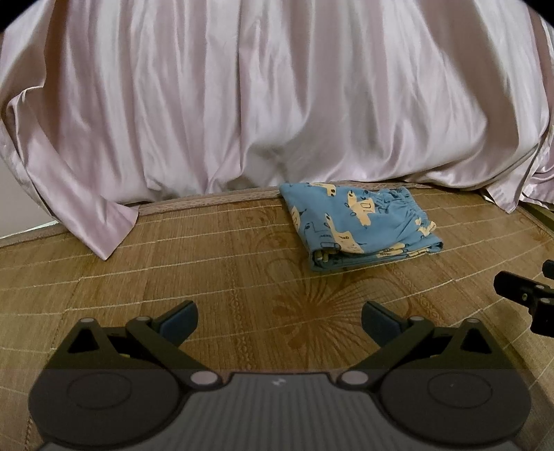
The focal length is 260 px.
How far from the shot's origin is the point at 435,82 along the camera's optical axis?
0.40 m

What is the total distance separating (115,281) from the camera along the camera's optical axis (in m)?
0.27

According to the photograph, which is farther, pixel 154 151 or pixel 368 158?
pixel 368 158

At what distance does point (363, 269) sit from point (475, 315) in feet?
0.50

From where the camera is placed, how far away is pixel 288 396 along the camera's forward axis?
0.05 metres

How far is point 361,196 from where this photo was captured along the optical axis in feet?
1.30

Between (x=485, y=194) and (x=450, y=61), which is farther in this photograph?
(x=485, y=194)

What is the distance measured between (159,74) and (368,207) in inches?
16.51

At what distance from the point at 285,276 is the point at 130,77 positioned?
41.2 cm

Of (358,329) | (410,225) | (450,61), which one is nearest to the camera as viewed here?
(358,329)

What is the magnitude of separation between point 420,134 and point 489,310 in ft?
1.29

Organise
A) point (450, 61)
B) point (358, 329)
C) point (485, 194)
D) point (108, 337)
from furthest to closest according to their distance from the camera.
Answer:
point (485, 194), point (450, 61), point (358, 329), point (108, 337)

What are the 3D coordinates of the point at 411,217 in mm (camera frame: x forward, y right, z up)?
(340, 192, 32)

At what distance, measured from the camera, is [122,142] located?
352 mm

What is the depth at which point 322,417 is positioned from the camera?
45 millimetres

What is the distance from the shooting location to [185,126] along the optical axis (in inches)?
16.64

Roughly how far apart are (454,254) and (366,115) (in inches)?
12.41

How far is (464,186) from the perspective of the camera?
0.49 meters

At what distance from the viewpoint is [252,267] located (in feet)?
0.99

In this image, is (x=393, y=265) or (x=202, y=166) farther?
(x=202, y=166)

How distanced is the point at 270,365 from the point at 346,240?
185 millimetres

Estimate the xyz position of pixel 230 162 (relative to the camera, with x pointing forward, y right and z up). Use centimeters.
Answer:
(45.6, -9.1, 14.3)

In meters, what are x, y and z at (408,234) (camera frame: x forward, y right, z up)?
(0.318, 0.175, 0.007)
